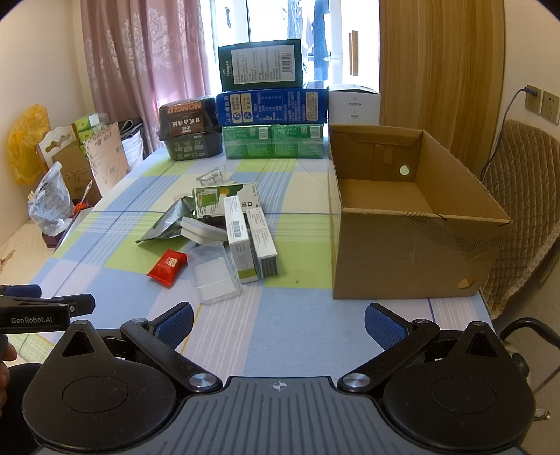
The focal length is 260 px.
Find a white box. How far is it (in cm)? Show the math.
Pixel: (238, 236)
Edge pixels: (228, 242), (249, 237)
Size in the image = √((249 - 228)² + (242 - 237)²) = 22 px
Physical size ≈ 2.5 cm
Distance = focal length × physical size / size in the image = 260 × 2.5 / 22 = 29.5 cm
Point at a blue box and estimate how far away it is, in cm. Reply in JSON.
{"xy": [267, 106], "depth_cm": 58.5}
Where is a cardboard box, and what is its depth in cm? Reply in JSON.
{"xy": [417, 228], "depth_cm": 23.5}
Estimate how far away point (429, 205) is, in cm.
46.4
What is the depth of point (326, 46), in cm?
159.4
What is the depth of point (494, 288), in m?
0.624
